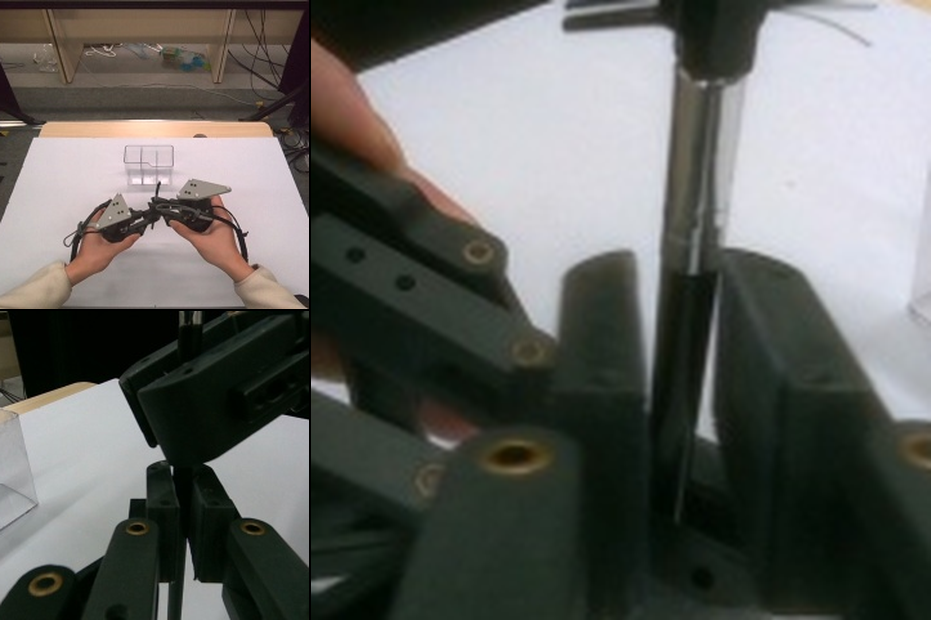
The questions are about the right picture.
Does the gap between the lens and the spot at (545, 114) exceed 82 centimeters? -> No.
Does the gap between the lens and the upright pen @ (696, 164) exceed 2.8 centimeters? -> Yes.
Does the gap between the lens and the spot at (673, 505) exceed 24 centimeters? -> No.
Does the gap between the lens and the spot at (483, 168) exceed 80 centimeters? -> No.
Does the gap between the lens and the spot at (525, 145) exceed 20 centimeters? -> Yes.
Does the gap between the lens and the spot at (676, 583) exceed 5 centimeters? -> Yes.
